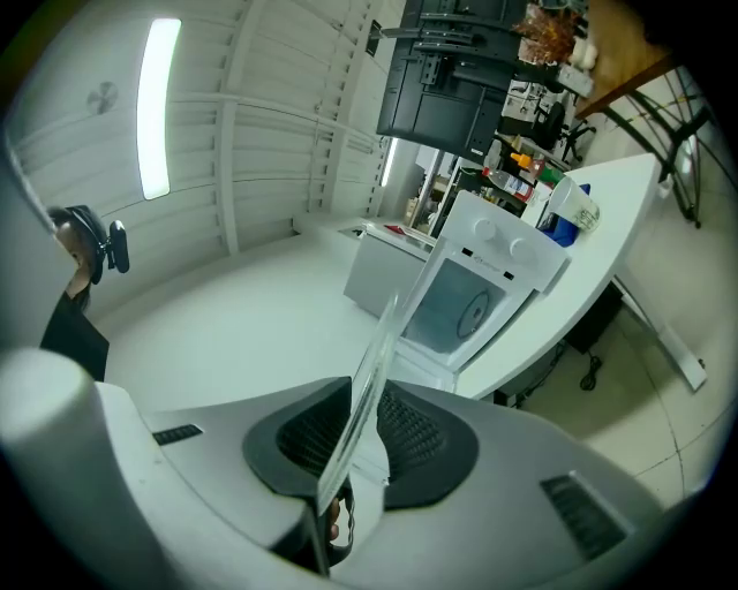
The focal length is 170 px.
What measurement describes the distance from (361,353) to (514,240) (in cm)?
97.2

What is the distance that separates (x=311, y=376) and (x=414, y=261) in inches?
34.40

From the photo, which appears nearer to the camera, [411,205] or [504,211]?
[504,211]

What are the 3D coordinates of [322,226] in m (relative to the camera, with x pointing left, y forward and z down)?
(0.555, 2.085, -0.817)

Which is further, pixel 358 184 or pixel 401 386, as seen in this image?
pixel 358 184

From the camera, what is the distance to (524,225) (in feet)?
0.78

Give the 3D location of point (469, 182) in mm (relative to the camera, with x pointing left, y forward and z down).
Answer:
(-1504, 2084, -1585)

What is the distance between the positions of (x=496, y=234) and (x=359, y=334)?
1018 mm

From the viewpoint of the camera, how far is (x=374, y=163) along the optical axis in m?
2.98

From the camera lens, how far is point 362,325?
1233 millimetres

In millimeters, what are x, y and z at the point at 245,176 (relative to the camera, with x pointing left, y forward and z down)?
(1270, 1414, -1200)

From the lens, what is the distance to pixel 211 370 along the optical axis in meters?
0.72

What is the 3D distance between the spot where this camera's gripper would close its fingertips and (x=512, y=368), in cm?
35.0

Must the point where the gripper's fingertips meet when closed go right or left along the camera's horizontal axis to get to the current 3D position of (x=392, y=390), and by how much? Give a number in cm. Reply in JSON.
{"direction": "right", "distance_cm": 2.1}

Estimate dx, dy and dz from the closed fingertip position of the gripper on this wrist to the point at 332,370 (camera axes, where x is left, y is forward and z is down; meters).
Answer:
(0.182, 0.811, 0.390)

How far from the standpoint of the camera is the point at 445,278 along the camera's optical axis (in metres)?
0.63

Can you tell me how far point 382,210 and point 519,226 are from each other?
3979 millimetres

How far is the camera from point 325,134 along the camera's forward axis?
1868 millimetres

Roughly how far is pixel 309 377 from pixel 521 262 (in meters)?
0.99

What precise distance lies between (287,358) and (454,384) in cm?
85.5

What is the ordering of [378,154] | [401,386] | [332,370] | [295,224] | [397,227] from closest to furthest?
[401,386] → [332,370] → [397,227] → [295,224] → [378,154]

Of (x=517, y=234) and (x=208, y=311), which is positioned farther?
(x=208, y=311)

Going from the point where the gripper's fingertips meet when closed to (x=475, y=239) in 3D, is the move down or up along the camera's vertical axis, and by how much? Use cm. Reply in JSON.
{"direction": "up", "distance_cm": 15.4}

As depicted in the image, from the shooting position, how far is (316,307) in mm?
1287

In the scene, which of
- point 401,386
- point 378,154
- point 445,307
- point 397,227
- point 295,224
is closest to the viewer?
point 401,386

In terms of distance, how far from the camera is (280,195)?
1.93 metres

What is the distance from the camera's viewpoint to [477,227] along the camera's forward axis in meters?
0.28
